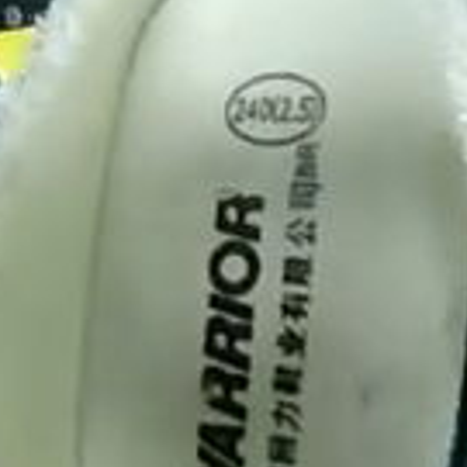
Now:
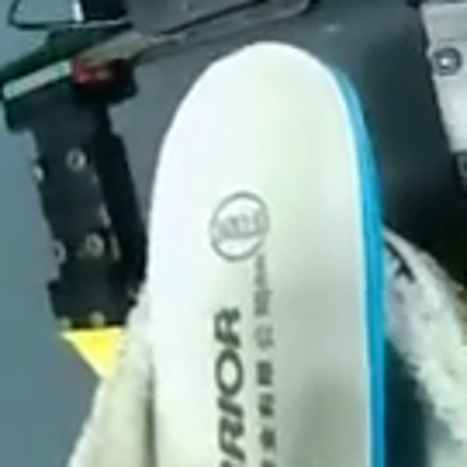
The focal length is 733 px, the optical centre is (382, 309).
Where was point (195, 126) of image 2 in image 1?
moved
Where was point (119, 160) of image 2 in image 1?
out of view
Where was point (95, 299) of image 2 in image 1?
out of view
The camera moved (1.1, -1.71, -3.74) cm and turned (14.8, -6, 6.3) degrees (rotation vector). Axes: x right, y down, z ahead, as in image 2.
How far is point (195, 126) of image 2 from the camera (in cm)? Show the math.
Match in image 1: it moved, so can't triangulate
Depth by eye: about 13.7 cm
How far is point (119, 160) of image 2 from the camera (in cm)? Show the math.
Match in image 1: out of view, so can't triangulate
Depth by eye: about 16.4 cm
